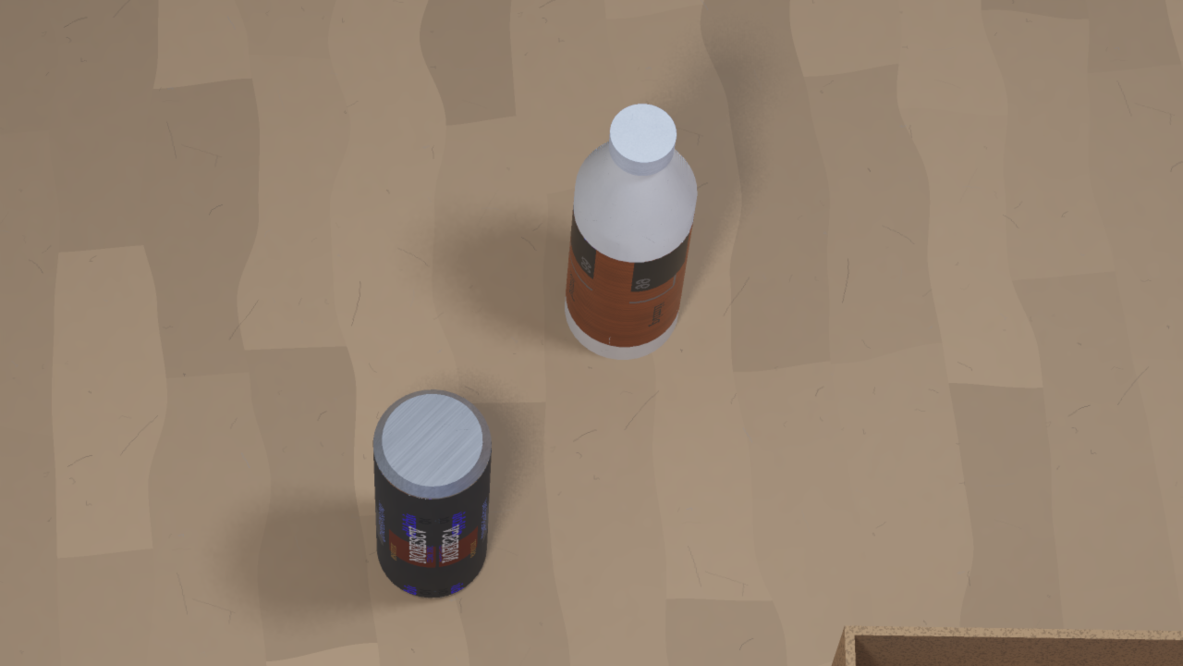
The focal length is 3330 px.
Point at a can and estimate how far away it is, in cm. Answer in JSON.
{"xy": [432, 492], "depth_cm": 147.7}
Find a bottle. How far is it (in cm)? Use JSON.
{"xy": [629, 237], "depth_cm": 153.6}
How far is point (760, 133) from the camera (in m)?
1.712
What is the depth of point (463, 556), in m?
1.555
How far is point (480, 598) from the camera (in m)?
1.597
